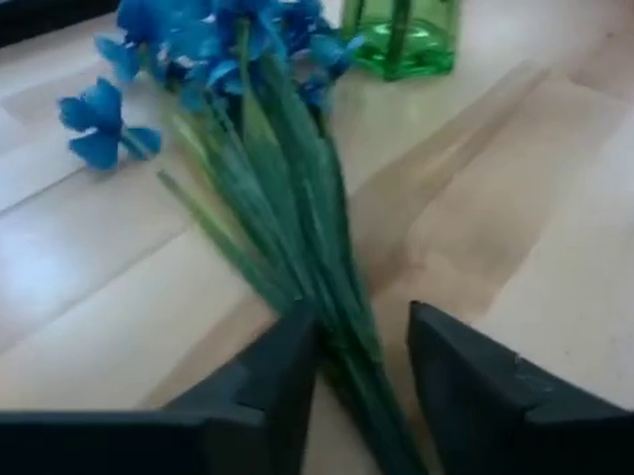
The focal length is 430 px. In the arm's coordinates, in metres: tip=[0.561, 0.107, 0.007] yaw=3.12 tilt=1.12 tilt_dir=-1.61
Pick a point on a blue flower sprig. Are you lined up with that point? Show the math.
Blue flower sprig: pixel (90, 113)
Going straight down, the gripper lands at: (364, 320)
Offset right in the picture ≈ -0.090 m
Offset up in the picture ≈ 0.070 m
Picture right, in the arm's axes = (cos(yaw), sin(yaw)) = (cos(3.12), sin(3.12)) = (-1.000, 0.022)
Picture up, in the arm's axes = (-sin(yaw), cos(yaw)) = (-0.022, -1.000)
Move = offset right × picture right + offset up × picture up = -0.090 × (-1.000, 0.022) + 0.070 × (-0.022, -1.000) = (0.088, -0.072) m
Target = tip + move = (0.561, 0.107) + (0.088, -0.072) = (0.649, 0.035) m
Distance to move = √(0.088² + (-0.072)²) = 0.114 m
Lined up (within 0.02 m)? 0.114 ≥ 0.02, so no
